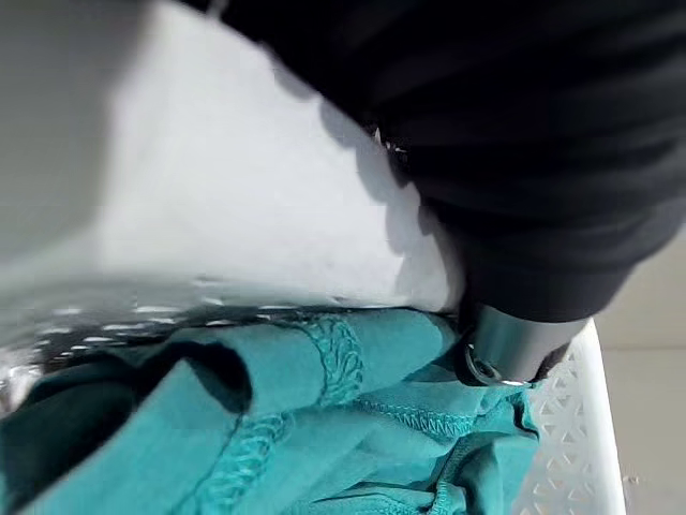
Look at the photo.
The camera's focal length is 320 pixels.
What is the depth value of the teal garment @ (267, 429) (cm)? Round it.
6 centimetres
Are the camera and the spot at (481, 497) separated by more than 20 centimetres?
no
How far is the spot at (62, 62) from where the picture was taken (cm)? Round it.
4 centimetres
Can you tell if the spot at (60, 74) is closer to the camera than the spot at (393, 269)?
yes
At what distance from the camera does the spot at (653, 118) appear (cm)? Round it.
4 centimetres
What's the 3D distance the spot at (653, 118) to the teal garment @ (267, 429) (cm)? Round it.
8 centimetres
